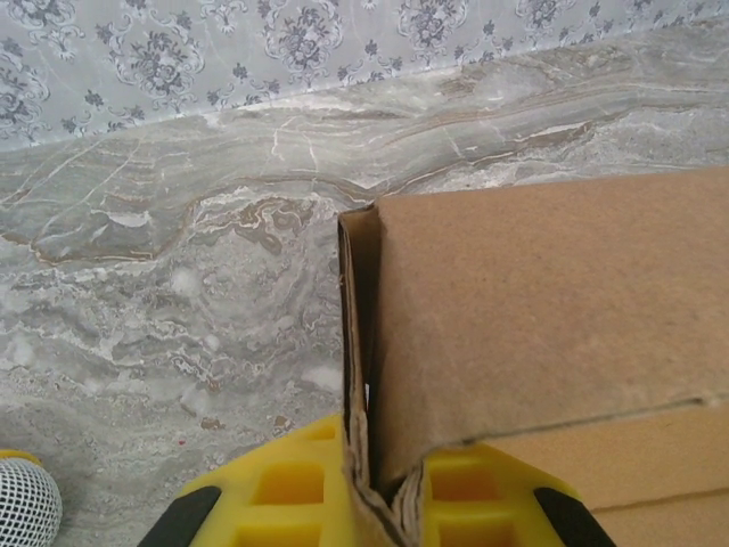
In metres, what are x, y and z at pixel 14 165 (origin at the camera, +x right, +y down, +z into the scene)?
(-0.263, -0.080, 0.327)

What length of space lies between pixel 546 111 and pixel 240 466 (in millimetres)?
376

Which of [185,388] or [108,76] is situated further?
[108,76]

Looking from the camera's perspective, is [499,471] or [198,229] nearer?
[499,471]

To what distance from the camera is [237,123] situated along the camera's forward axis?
355mm

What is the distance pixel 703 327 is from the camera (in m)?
0.063

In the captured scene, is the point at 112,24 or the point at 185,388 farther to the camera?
the point at 112,24

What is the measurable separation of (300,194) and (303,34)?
15.1cm

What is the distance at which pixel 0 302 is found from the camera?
258mm

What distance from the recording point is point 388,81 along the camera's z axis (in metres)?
0.389

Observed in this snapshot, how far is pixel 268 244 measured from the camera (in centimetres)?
28.3

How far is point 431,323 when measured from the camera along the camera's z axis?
6.7cm

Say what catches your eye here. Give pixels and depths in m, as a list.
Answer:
- box [548,296]: 0.069 m

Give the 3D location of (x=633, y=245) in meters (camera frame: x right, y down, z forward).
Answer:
(0.046, -0.005, 0.078)

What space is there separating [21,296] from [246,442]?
168 mm

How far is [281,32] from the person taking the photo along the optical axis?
0.357 m

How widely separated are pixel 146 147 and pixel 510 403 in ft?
1.174

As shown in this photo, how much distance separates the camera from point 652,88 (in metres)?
0.384
